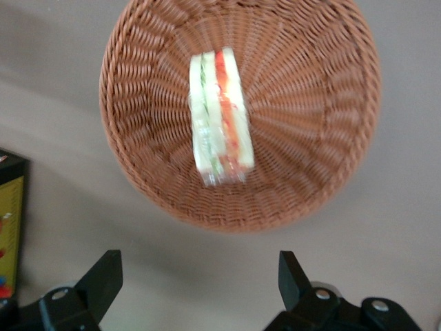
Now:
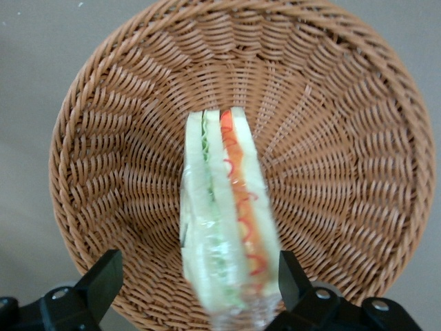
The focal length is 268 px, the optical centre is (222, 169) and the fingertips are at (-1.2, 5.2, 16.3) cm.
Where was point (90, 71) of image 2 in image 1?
[118, 33]
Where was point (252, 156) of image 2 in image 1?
[236, 80]
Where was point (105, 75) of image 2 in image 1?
[128, 35]
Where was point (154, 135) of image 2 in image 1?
[168, 79]
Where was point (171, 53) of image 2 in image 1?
[172, 11]
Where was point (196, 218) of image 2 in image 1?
[194, 122]
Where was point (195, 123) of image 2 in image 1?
[196, 63]
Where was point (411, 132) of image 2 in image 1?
[357, 45]
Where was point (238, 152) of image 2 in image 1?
[226, 79]
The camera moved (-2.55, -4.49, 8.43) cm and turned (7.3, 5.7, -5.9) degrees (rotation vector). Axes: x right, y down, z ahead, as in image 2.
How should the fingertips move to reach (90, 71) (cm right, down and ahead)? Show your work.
Match in image 1: (118, 33)
Lens distortion: small
Corrected for the turn = (118, 33) rotated by (-7.3, -5.7, 5.9) degrees = (106, 58)
Parallax in x = 106 - 90 = 16 px
Pixels from centre = 106 - 222 = -116 px
Depth = (focal length · move right - pixels from centre · move ahead) / parallax = (268 · (-2.55) - (-116) · 8.43) / 16 = (-683.4 - (-977.88)) / 16 = 294.48 / 16 = 18.4 cm
Right of the camera = (x - centre x) · depth / focal length = (90 - 222) · 18.4 / 268 = -9.1 cm
Down from the camera = (y - centre y) · depth / focal length = (71 - 169) · 18.4 / 268 = -6.7 cm
Offset = (right, down, depth) - fingertips = (-9.1, -6.7, 18.4) - (-1.2, 5.2, 16.3) = (-7.9, -11.9, 2.1) cm
Between the fingers? no
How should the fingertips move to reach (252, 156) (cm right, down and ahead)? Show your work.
Match in image 1: (236, 80)
Lens distortion: small
Corrected for the turn = (236, 80) rotated by (-7.3, -5.7, 5.9) degrees = (216, 117)
Parallax in y = 117 - 156 = -39 px
Pixels from centre = 117 - 169 = -52 px
Depth = (focal length · move down - pixels from centre · move ahead) / parallax = (268 · (-4.49) - (-52) · 8.43) / (-39) = (-1203.32 - (-438.36)) / (-39) = -764.96 / (-39) = 19.6 cm
Right of the camera = (x - centre x) · depth / focal length = (252 - 222) · 19.6 / 268 = 2.2 cm
Down from the camera = (y - centre y) · depth / focal length = (156 - 169) · 19.6 / 268 = -1.0 cm
Offset = (right, down, depth) - fingertips = (2.2, -1.0, 19.6) - (-1.2, 5.2, 16.3) = (3.4, -6.2, 3.3) cm
Between the fingers? no
